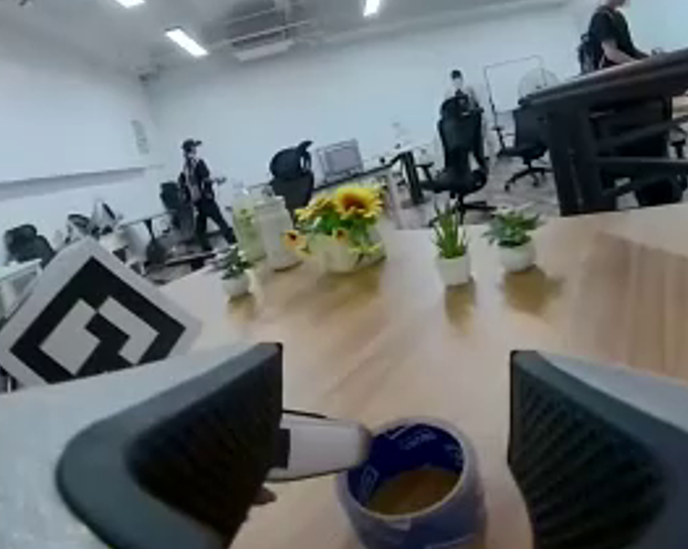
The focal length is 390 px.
**Question:** Let me know the depth of the point at (302, 61). (Unit: centimetres) Tell me briefly.
**Answer:** Maybe 492.0cm.

**Question:** Do you think the tape located at (414, 487) or the point at (469, 163) is closer to the camera? Tell me briefly.
**Answer:** I'd say the tape located at (414, 487).

**Question:** Depth ordering question: the point at (163, 27) in front of the point at (351, 375) relative to the camera? Reply YES or NO.
**Answer:** NO

**Question:** Distance of the point at (568, 90) from the lens? (Unit: centimetres) Tell me briefly.
**Answer:** Looks like 87.0cm.

**Question:** Quick one: depth of the point at (383, 346)? (Unit: centimetres) Tell me briefly.
**Answer:** The point at (383, 346) sits about 49.6cm away.

**Question:** Not the pixel distance, the real one: how far is the tape located at (414, 487) from the point at (302, 61)? (Unit: centimetres) Tell me briefly.
**Answer:** Roughly 558.1cm.

